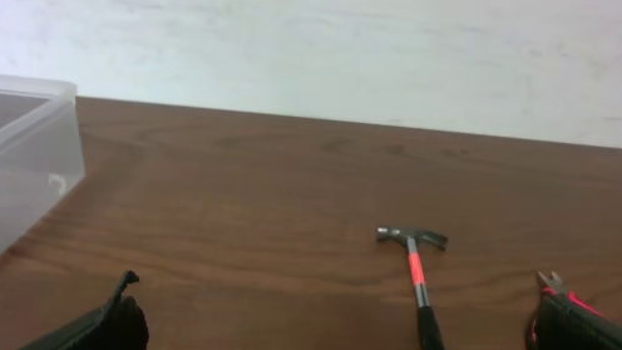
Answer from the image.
- Which side would I find the hammer seen at (408,236) on relative to my fingers, left or right?
= right
- can u tell if the container seen at (9,138) is left or right of gripper
= left
- Is the container seen at (9,138) still farther away than 30 centimeters along the line the tool tip is pointing?
= No.
- How far to go forward till I'm level with the hammer seen at (408,236) (centimetres)? Roughly is fine.
= 25
